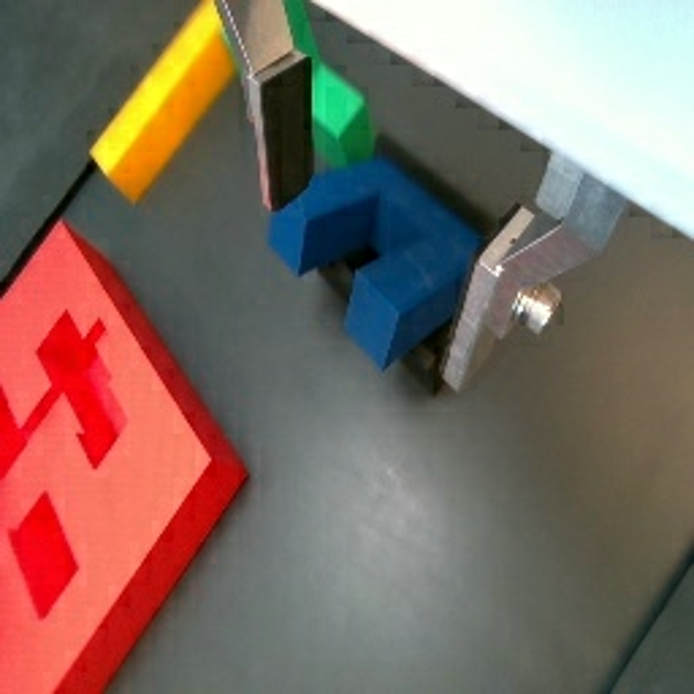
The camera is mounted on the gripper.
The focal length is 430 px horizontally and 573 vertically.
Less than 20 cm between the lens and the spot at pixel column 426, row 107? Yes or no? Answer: no
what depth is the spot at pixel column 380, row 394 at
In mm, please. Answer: 298 mm
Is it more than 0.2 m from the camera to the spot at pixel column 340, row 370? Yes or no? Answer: yes
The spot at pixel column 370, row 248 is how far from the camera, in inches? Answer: 12.9 in
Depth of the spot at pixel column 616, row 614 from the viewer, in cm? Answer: 22.9 cm
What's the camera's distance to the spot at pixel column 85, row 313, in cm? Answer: 32.3 cm
